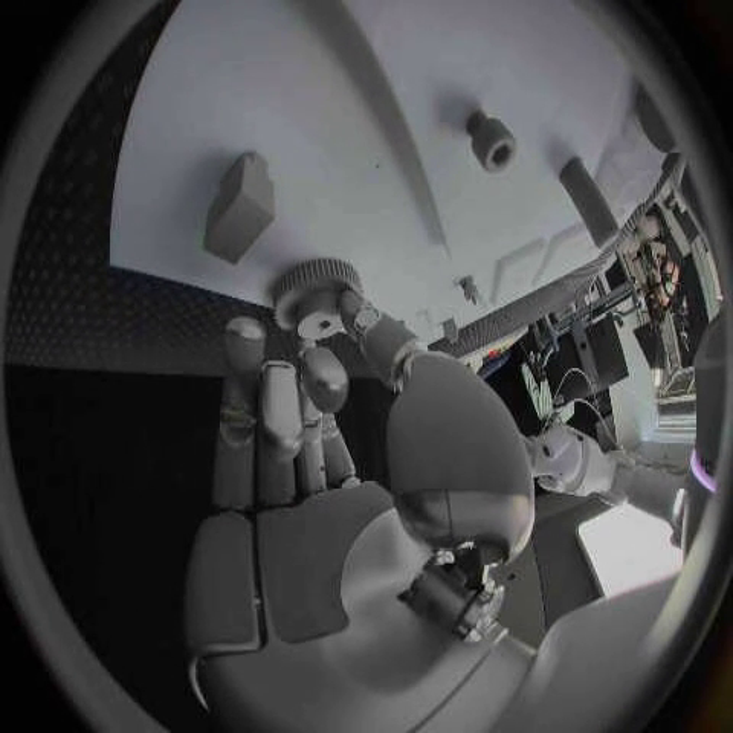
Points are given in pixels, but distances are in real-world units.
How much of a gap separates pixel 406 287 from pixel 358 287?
6.0 cm

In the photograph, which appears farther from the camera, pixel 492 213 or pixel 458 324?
pixel 458 324

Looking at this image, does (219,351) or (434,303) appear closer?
(219,351)

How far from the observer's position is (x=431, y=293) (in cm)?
18.6

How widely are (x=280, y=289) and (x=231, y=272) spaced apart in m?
0.029

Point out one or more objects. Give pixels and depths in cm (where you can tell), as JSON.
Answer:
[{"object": "short knobbed peg", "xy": [492, 141]}, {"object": "cylinder", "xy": [587, 200]}, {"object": "small block", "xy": [240, 206], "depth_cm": 4.2}]

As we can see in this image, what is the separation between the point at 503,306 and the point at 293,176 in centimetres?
34.9

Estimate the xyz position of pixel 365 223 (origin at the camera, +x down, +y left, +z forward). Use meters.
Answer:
(-0.058, -0.003, 0.095)

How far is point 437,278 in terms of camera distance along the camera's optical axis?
162 mm

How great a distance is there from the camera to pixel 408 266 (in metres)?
0.138

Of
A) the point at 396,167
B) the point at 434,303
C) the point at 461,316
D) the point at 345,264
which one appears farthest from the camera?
the point at 461,316

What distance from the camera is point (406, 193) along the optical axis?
3.26 inches

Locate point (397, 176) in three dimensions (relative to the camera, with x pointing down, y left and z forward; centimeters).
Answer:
(-6.6, -1.6, 7.4)

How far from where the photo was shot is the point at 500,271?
0.537 feet

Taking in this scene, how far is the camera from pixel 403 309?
0.199 metres

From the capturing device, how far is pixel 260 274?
10.3 cm

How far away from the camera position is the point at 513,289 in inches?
8.40

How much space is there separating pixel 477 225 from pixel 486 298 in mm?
164
